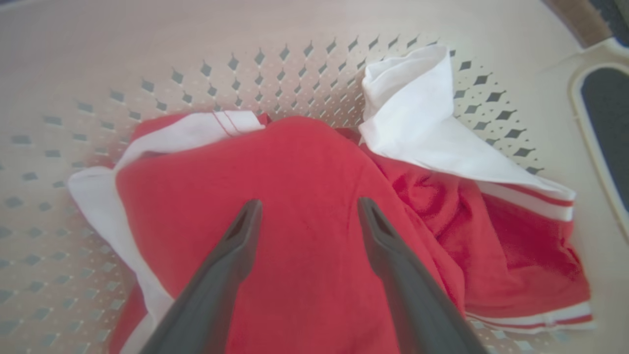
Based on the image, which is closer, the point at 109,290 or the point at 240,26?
the point at 240,26

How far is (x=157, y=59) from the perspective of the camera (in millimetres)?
112

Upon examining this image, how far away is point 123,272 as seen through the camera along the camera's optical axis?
7.21 inches

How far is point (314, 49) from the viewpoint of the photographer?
0.150m

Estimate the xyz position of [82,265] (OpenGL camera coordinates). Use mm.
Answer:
(-164, -54, -157)

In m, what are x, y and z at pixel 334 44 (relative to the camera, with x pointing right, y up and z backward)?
(0.011, 0.090, -0.150)

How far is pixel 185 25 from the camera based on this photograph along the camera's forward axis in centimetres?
10.3

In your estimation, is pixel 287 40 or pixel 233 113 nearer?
pixel 287 40

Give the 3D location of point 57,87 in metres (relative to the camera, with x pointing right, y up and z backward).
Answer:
(-0.113, 0.043, -0.096)

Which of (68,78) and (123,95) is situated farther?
(123,95)

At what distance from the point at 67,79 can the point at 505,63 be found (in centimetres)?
23.0

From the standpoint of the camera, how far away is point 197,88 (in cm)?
14.1

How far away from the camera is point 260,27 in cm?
12.2

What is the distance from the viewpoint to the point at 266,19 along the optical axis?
0.390 ft

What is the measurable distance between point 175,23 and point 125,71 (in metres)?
0.034

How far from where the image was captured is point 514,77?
144 millimetres

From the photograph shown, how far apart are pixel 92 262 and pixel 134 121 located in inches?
4.42

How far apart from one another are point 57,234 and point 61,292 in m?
0.036

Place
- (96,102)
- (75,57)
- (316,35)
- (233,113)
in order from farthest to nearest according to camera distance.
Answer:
(233,113)
(316,35)
(96,102)
(75,57)

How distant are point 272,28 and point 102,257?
202 mm

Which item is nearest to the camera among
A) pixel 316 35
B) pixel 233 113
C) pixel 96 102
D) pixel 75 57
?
pixel 75 57

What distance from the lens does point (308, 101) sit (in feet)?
0.641
